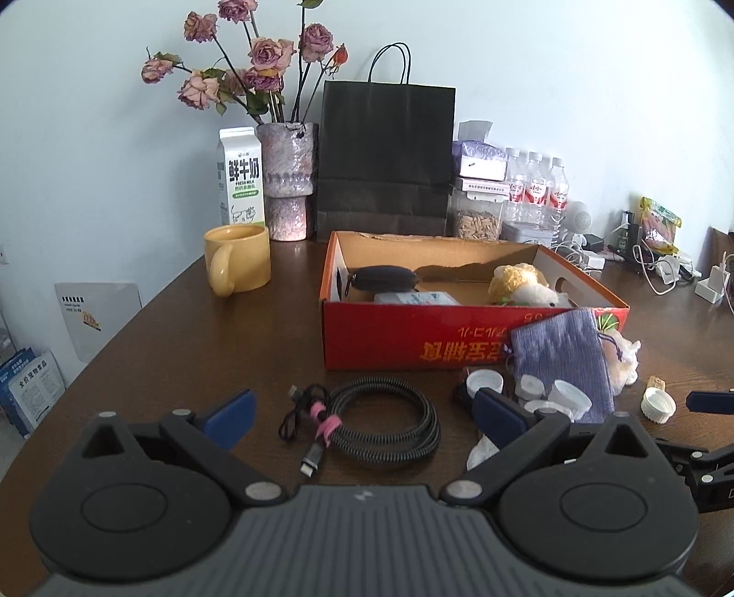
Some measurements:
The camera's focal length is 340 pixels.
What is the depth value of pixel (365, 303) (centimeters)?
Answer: About 27.8 cm
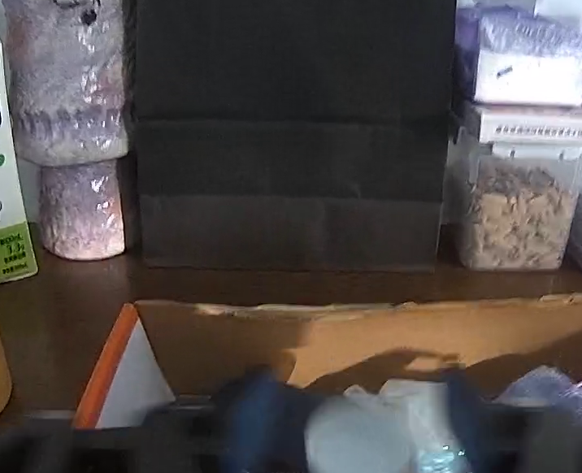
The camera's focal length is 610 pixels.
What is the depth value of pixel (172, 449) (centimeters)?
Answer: About 9.0 cm
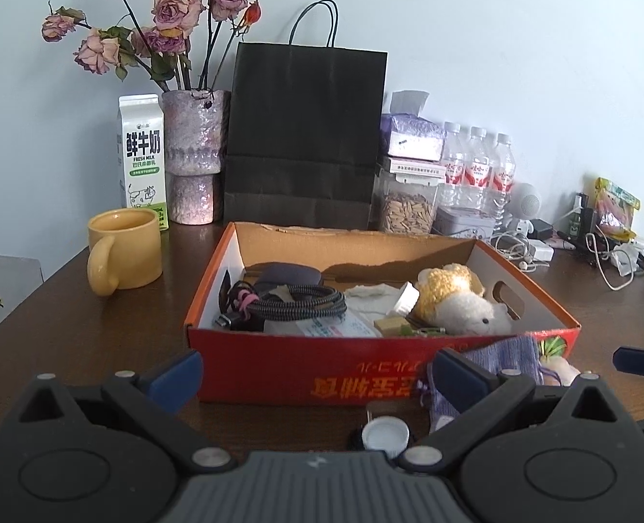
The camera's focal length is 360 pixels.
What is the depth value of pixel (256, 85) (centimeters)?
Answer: About 54.8 cm
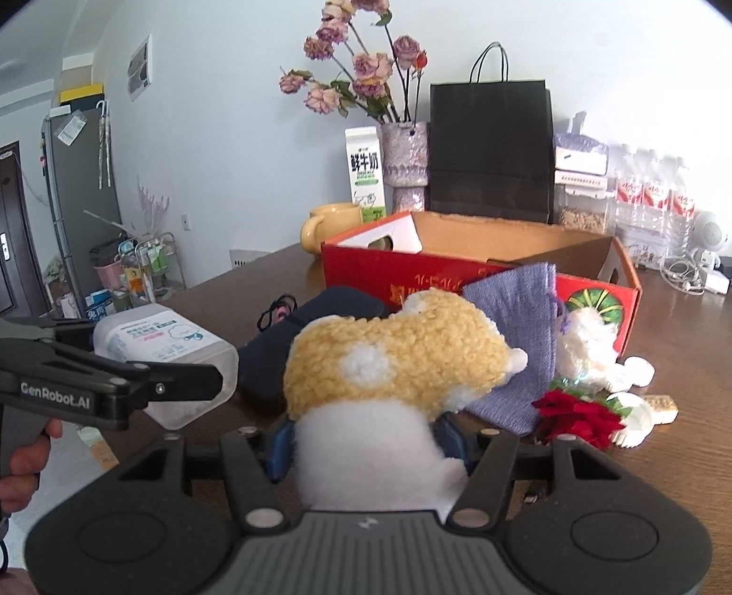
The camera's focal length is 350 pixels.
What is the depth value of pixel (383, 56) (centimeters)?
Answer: About 58.7 cm
